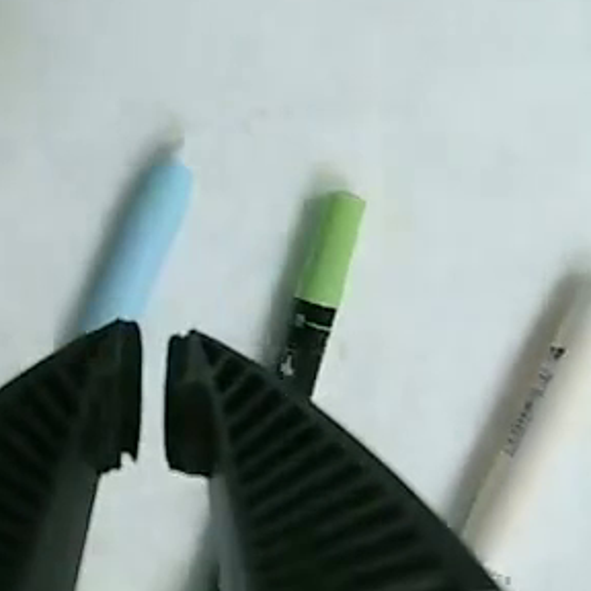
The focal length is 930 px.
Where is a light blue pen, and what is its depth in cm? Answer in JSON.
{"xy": [140, 243], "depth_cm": 20.6}
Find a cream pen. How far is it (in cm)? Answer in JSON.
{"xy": [561, 399], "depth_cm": 21.5}
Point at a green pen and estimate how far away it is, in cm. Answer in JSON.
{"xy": [325, 263], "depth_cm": 20.4}
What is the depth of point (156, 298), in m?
0.21
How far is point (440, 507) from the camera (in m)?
0.22
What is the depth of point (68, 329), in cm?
21.2
